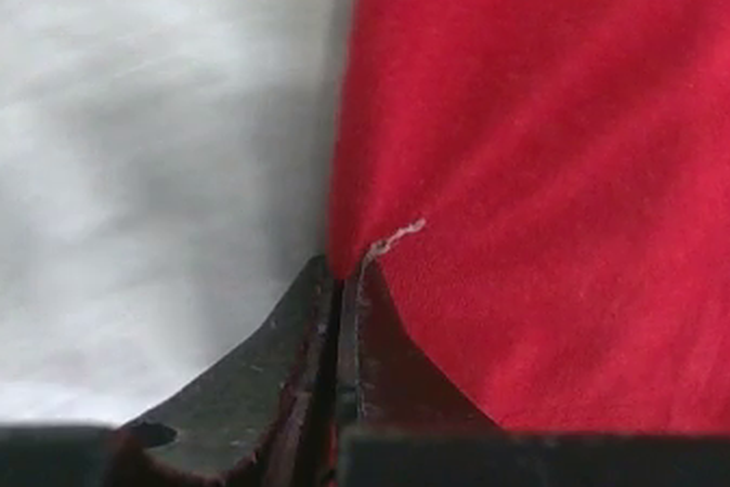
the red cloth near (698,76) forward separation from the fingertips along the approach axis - 2 cm.
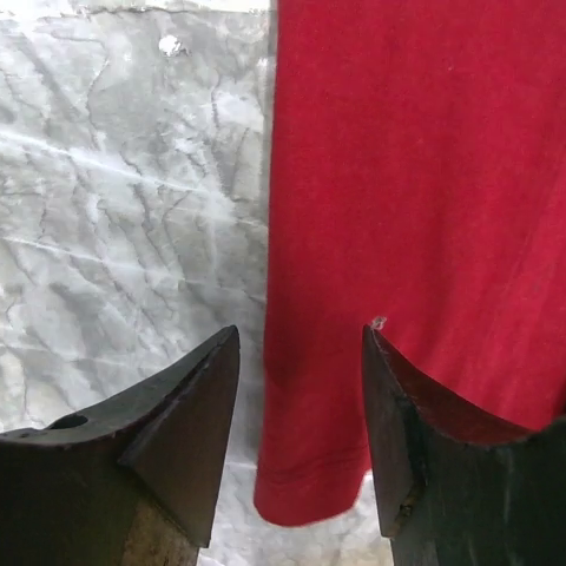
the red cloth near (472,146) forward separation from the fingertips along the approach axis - 4 cm.
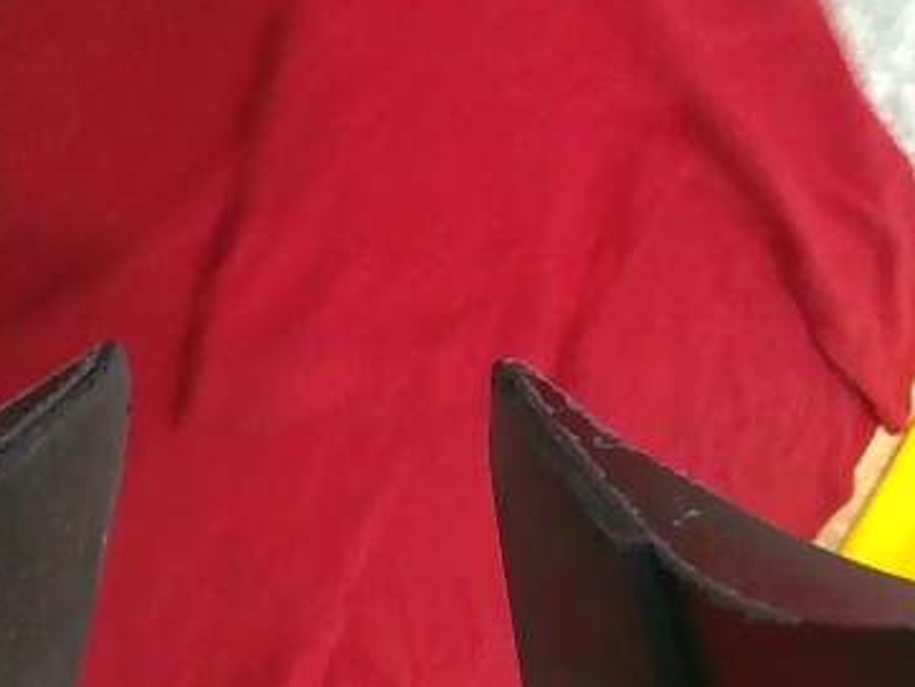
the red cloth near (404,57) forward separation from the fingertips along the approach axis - 15 cm.
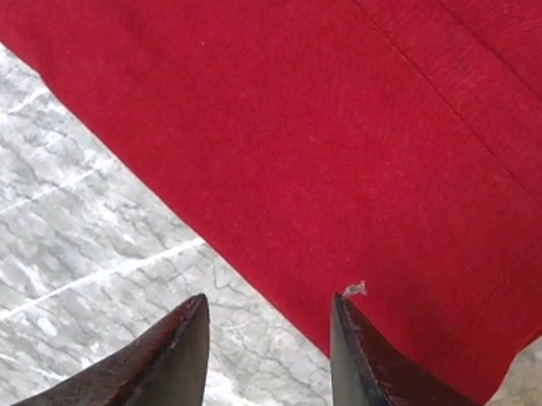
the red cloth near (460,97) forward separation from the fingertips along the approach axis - 8 cm.
